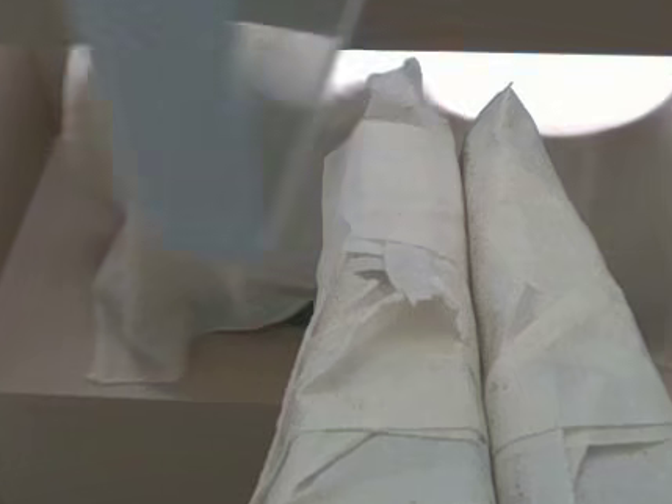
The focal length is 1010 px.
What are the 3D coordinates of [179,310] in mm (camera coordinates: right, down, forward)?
(-142, 52, 919)

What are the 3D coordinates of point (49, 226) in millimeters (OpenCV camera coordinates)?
(-296, -28, 1053)

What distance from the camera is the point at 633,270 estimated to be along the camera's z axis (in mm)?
843

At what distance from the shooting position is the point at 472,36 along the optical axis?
58.3cm

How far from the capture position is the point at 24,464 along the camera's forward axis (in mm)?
1016

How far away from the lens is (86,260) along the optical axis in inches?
40.11

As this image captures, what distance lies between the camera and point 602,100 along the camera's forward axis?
77.1cm

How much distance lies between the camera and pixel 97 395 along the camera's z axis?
3.031 ft

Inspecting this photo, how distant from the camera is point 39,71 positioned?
1.07 m

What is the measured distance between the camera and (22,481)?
3.424ft

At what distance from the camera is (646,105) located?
77.0 centimetres

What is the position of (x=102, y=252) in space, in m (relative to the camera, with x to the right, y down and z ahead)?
(-0.234, 0.000, 1.022)
